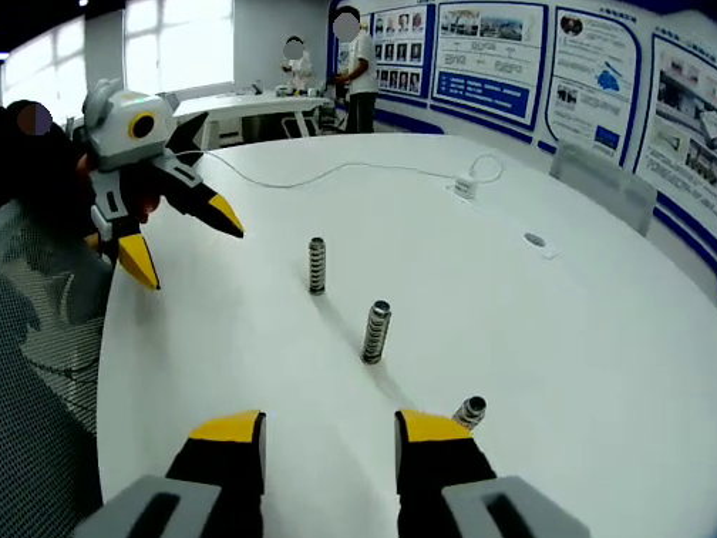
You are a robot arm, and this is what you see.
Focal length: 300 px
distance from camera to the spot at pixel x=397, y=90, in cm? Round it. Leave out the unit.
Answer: 302
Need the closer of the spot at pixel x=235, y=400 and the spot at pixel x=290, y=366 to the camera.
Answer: spot at pixel x=235, y=400
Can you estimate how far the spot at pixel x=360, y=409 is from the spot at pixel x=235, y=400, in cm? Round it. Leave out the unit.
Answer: 9
